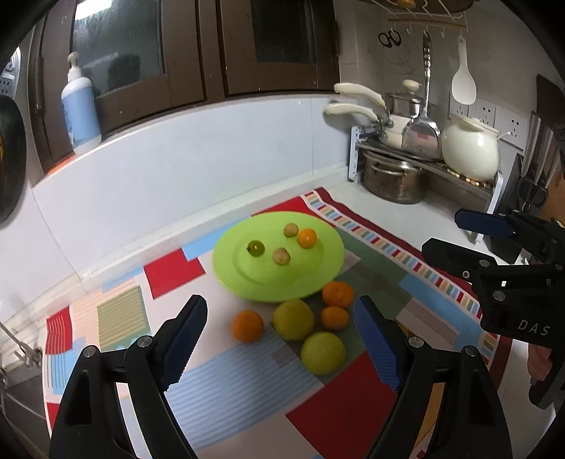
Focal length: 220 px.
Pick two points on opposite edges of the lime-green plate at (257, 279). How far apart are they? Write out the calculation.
Real span ≈ 21.7 cm
Opposite edges: (212, 256), (343, 256)
Span in pixels = 343 − 212 = 131 px
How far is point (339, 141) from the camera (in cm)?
53.2
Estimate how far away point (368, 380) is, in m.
0.195
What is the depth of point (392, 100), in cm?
39.4
